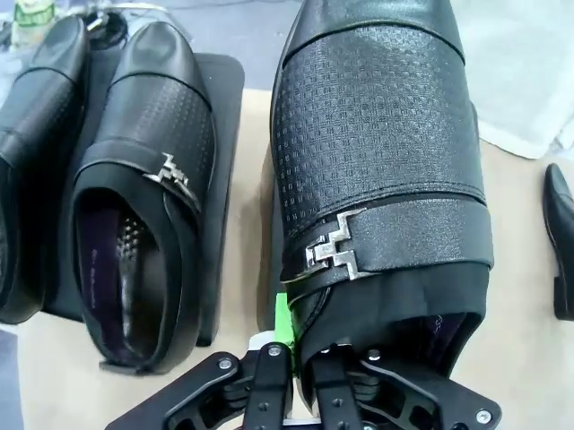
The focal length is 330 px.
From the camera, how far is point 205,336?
0.250 meters

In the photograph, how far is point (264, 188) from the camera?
1.132 ft

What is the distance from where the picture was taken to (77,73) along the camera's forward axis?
21.1cm

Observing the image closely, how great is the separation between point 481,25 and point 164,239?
48.7cm

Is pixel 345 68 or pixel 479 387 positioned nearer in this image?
pixel 345 68

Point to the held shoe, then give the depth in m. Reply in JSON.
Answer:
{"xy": [382, 170], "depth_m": 0.092}

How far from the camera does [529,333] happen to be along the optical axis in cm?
37.3

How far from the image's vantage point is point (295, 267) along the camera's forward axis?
0.103m

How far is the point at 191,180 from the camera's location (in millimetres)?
198

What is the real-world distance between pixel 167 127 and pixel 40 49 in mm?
168

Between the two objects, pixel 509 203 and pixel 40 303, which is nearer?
pixel 40 303

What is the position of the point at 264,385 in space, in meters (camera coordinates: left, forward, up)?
(0.007, 0.085, -0.048)

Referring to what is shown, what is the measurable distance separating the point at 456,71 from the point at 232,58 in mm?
212

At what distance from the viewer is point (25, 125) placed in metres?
0.172

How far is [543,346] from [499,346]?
120mm

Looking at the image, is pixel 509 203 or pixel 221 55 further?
pixel 509 203

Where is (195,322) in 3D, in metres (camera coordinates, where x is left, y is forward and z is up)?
(0.059, 0.196, -0.067)

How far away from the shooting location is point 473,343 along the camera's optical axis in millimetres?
356
